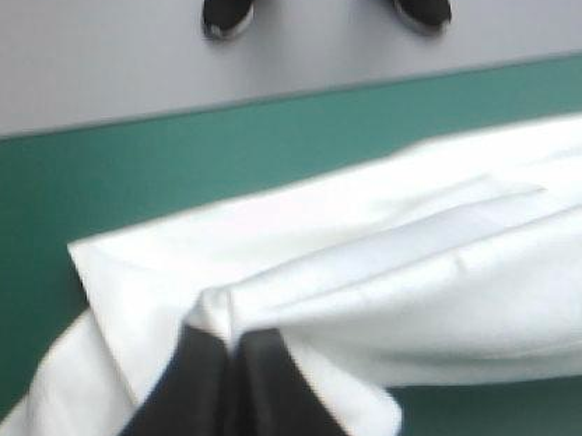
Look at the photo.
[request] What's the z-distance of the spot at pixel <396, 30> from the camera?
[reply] 4.9 feet
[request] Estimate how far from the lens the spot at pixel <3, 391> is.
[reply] 1.2 feet
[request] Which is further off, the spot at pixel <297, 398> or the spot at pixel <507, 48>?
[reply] the spot at pixel <507, 48>
